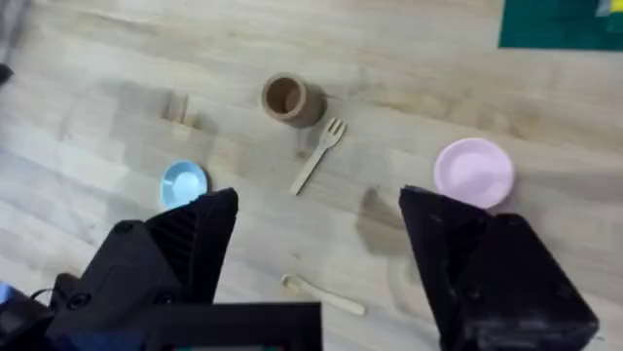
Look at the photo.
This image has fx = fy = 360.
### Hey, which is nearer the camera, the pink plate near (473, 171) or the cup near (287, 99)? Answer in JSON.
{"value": "pink plate"}

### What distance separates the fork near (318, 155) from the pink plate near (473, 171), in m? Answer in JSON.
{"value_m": 0.183}

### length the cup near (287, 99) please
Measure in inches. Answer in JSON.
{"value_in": 3.2}

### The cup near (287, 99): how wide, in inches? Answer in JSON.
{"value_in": 2.1}

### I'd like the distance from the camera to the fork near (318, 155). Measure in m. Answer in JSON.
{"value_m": 0.458}

